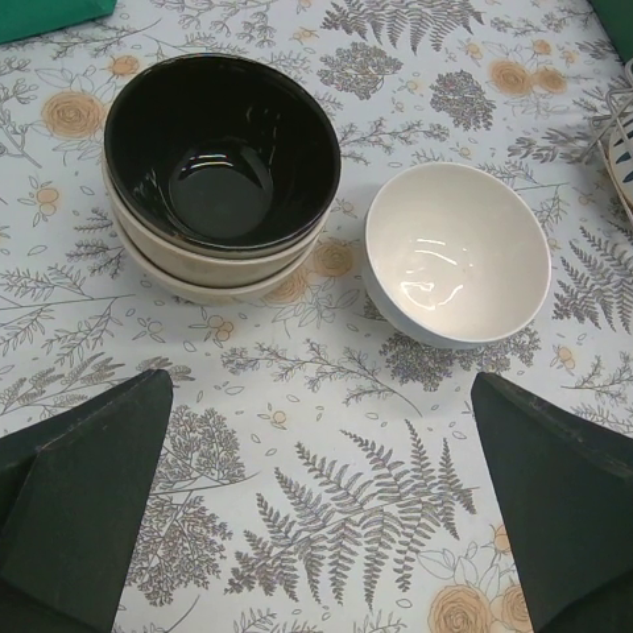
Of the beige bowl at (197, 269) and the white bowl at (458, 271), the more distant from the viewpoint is the white bowl.
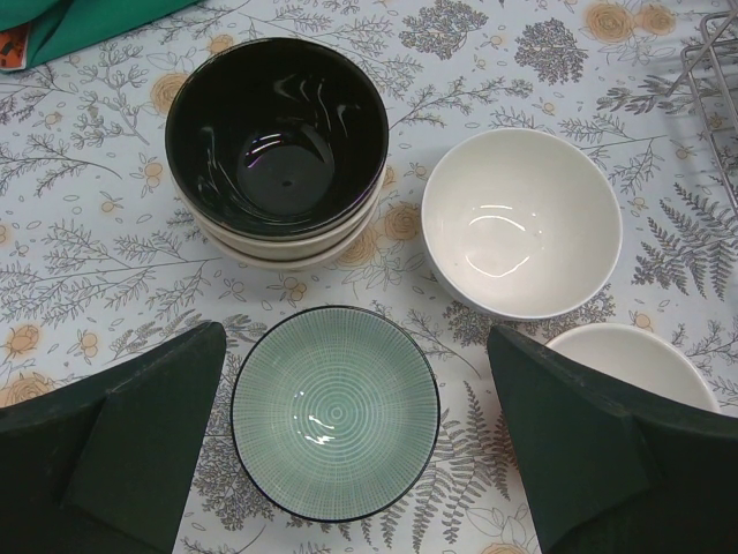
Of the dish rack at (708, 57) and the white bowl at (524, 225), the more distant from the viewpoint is the dish rack.
